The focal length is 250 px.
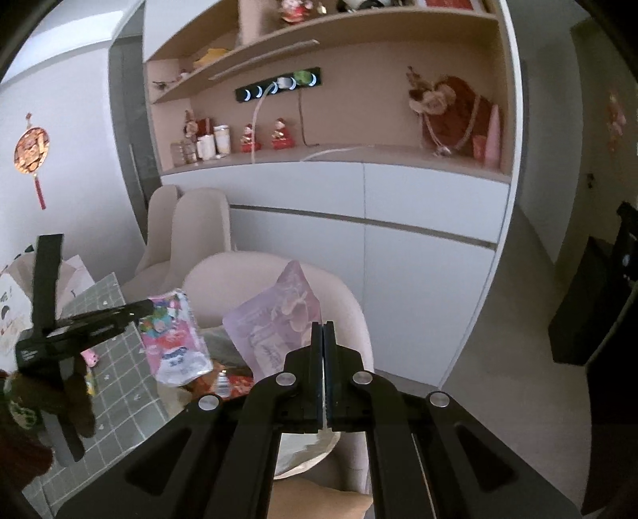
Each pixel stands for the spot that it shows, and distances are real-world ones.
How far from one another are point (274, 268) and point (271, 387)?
305 mm

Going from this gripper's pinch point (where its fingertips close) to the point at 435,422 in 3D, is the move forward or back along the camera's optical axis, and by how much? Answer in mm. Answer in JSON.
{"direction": "back", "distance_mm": 74}

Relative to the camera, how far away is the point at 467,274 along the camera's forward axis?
2.168 feet

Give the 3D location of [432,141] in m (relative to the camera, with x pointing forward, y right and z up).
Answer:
(0.735, 0.406, 0.456)

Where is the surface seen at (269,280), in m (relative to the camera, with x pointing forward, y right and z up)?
(0.374, -0.077, -0.018)

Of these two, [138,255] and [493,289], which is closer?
[493,289]

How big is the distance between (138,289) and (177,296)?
1173 millimetres

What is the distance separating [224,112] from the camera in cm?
109.5

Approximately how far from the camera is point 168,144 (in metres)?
1.154

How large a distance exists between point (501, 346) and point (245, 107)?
189.4cm

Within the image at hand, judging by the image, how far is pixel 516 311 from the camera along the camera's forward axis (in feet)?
4.134

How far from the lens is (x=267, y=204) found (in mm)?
910

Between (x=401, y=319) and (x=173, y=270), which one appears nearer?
(x=401, y=319)

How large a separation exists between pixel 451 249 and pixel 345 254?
14.27 inches

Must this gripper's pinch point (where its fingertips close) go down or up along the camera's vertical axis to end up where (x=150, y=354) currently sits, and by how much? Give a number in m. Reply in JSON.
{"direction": "down", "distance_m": 0.064}

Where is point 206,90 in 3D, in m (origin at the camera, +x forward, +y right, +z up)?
(1.054, -0.661, 1.041)

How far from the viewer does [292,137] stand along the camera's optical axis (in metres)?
1.007

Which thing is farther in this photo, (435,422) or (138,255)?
(138,255)

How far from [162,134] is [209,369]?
1.498 metres

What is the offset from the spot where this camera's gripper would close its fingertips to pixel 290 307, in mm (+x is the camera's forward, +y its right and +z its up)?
(25, -20, 12)

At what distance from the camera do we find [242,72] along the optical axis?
884mm

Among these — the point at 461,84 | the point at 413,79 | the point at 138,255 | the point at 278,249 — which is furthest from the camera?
the point at 138,255

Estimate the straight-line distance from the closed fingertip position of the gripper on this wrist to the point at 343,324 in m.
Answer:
0.203

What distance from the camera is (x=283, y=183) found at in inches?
32.21

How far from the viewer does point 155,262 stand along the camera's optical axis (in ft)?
4.245

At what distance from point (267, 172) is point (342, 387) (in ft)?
2.830

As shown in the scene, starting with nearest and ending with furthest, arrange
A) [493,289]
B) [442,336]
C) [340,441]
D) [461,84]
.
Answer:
1. [340,441]
2. [461,84]
3. [442,336]
4. [493,289]
